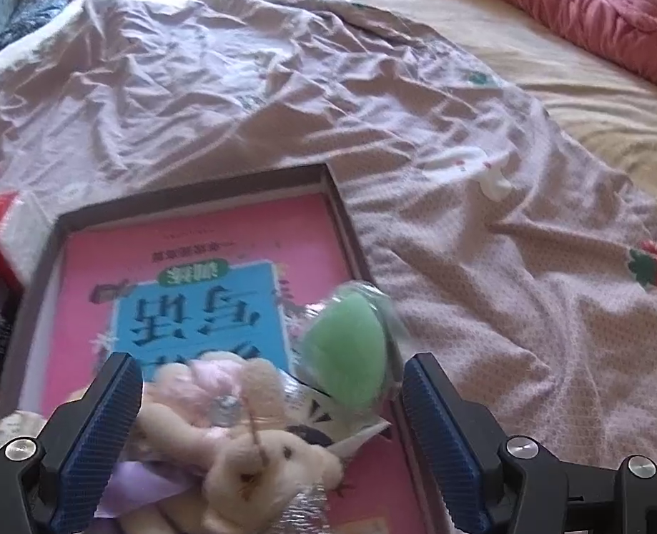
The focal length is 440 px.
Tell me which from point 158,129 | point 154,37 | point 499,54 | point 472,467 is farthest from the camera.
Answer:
point 154,37

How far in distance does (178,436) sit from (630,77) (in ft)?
2.294

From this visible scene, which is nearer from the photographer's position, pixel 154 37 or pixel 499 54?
pixel 499 54

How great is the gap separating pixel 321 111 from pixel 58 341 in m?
0.318

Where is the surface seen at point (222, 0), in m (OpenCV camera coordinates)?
(-0.195, -0.520, 0.731)

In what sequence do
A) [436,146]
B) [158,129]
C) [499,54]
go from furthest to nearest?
[499,54] > [158,129] > [436,146]

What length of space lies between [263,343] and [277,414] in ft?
0.262

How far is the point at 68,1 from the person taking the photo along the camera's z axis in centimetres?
125.3

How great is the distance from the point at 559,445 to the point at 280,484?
0.475ft

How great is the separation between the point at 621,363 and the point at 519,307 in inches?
3.12

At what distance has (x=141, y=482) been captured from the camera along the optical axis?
0.518 ft

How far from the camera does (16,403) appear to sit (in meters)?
0.208

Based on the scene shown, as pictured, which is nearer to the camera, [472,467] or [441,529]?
[472,467]

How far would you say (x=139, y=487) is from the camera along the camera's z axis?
0.512ft

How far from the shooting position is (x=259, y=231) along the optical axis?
1.050 feet

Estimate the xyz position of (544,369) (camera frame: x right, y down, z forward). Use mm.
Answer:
(125, 59, 228)

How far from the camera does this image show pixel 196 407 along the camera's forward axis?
0.181m

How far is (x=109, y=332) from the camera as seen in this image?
0.265 metres

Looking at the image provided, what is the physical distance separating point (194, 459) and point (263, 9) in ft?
2.346

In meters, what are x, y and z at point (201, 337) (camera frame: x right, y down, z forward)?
(-0.077, 0.044, 0.261)

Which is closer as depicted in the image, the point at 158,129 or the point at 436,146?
the point at 436,146

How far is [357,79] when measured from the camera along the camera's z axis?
0.471m

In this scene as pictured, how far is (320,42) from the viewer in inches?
22.05
